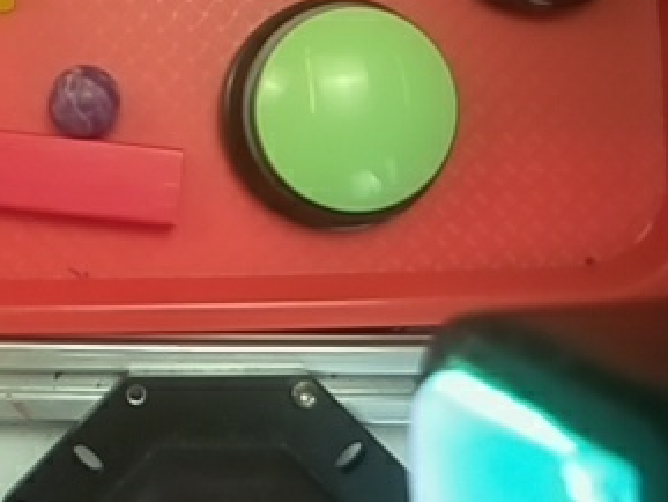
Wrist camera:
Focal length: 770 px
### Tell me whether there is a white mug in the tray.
No, no mug is visible.

### the red tray @ (597,223) or the long red block @ (61,174) nearer to camera
The long red block

### Work out how far the spot at (65,438) is from the camera's viewpoint.
10.3 inches

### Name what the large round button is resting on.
The green button with a dark base is resting on the red tray.

### Tell me the distance between the camera and the spot at (181,338).
11.1 inches

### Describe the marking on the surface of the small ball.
It has pale, marble-like streaks running across it.

